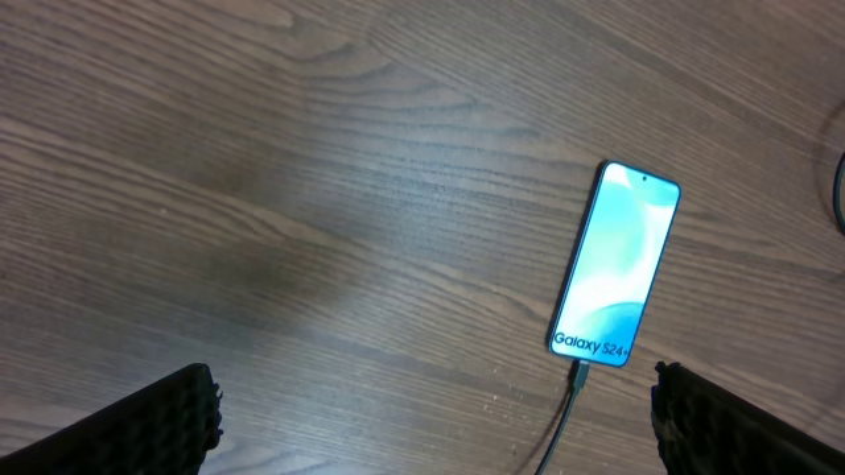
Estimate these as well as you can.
<question>Lateral offset direction of the phone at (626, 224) relative to the TCP: left or right?</question>
<answer>right</answer>
<question>With 0.2 meters more along my pointing direction, would I still be short of the phone? Return a boolean.</question>
<answer>true</answer>
